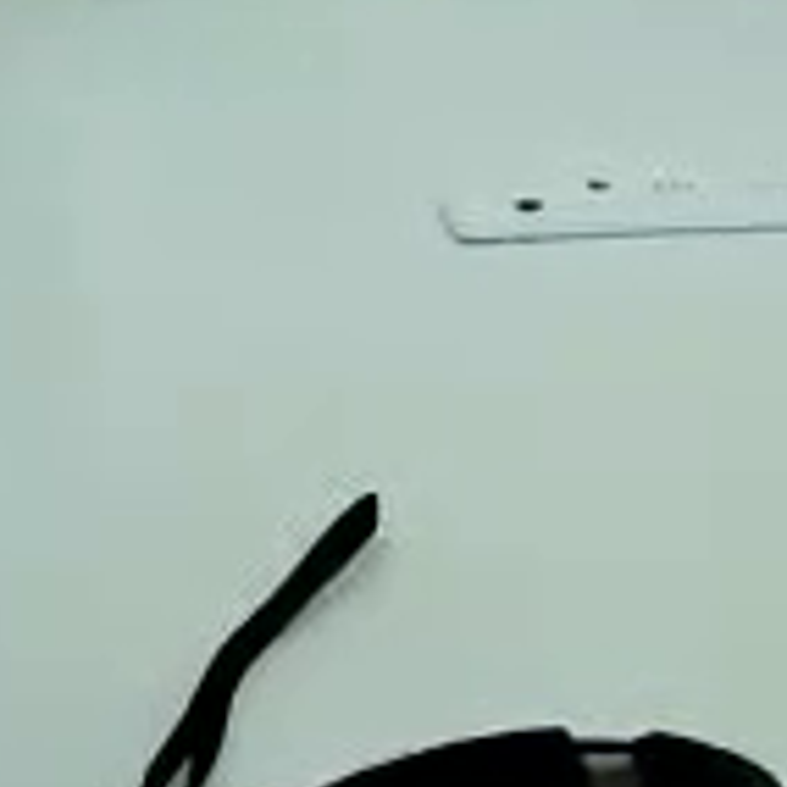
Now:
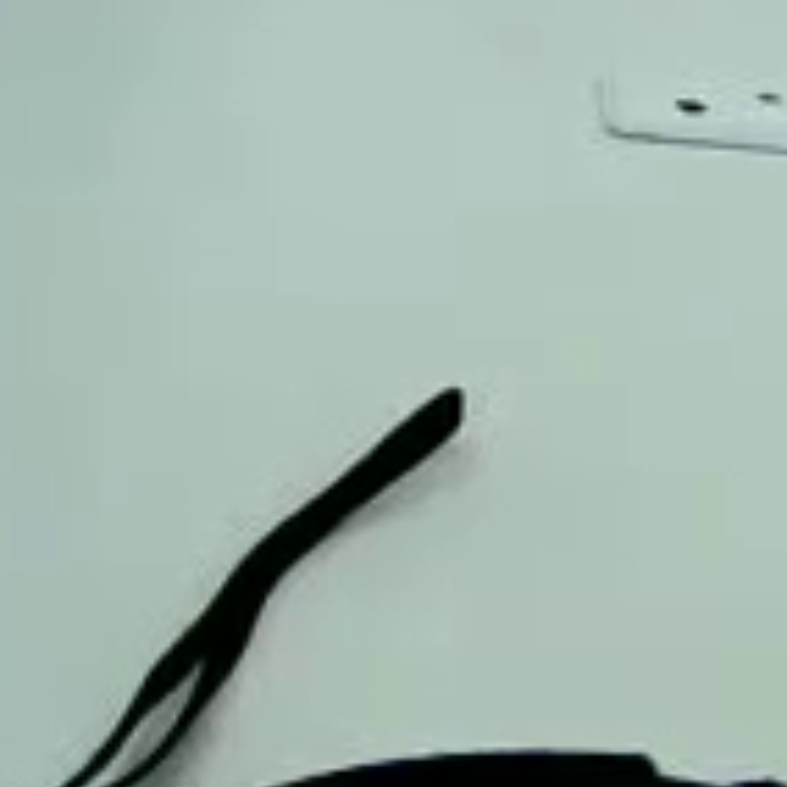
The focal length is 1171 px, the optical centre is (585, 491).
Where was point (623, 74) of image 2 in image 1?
[461, 183]
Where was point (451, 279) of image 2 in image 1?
[333, 397]
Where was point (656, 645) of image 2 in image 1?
[581, 686]
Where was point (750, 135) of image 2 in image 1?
[596, 224]
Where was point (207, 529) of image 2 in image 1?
[171, 646]
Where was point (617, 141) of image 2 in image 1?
[468, 247]
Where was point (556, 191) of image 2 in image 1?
[426, 298]
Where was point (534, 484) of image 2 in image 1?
[451, 565]
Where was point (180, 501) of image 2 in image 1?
[142, 625]
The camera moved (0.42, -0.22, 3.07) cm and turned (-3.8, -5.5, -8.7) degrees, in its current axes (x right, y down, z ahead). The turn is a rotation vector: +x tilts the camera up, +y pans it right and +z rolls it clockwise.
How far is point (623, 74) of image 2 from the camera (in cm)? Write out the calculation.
Match in image 1: (461, 183)
Lens distortion: too large to triangulate
Depth ≈ 40.7 cm
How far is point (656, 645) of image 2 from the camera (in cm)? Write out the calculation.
Match in image 1: (581, 686)
Lens distortion: small
Without the rotation = (581, 686) rotated by (3.8, 5.5, 8.7) degrees = (669, 613)
Parallax in y = 613 − 645 = -32 px
Pixels from centre = 613 − 491 = 122 px
Depth = (focal length × move down − pixels from centre × move ahead) ÷ parallax = (1171 × (-0.22) − 122 × 3.07) ÷ (-32) = (-257.62 − 374.54) ÷ (-32) = -632.16 ÷ (-32) = 19.8 cm
